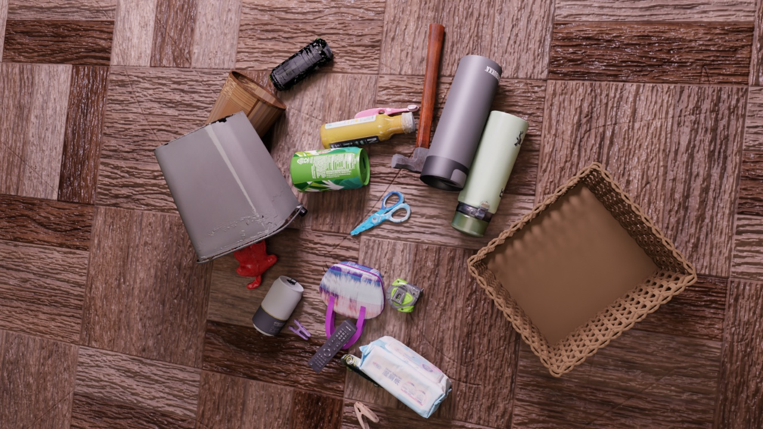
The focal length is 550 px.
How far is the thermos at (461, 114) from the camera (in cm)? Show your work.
Edges: (485, 57), (439, 189)
Actual span parallel to the image plane: about 25.9 cm
Span in pixels = sqrt((485 - 439)^2 + (189 - 57)^2) = 140 px
Depth = focal length * actual span / span in pixels = 550 * 25.9 / 140 = 101.8 cm
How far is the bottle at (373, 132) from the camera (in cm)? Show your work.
Edges: (320, 138), (414, 122)
Actual span parallel to the image plane: about 19.1 cm
Span in pixels = sqrt((414 - 320)^2 + (138 - 122)^2) = 95 px
Depth = focal length * actual span / span in pixels = 550 * 19.1 / 95 = 110.6 cm
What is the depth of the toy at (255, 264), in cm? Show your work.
Edges: (235, 251), (258, 286)
Actual span parallel to the image plane: about 9.0 cm
Span in pixels = sqrt((258 - 235)^2 + (286 - 251)^2) = 42 px
Depth = focal length * actual span / span in pixels = 550 * 9.0 / 42 = 117.9 cm
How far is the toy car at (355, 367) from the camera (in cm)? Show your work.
Edges: (340, 361), (380, 386)
Actual span parallel to the image plane: about 9.3 cm
Span in pixels = sqrt((380 - 340)^2 + (386 - 361)^2) = 47 px
Depth = focal length * actual span / span in pixels = 550 * 9.3 / 47 = 108.8 cm
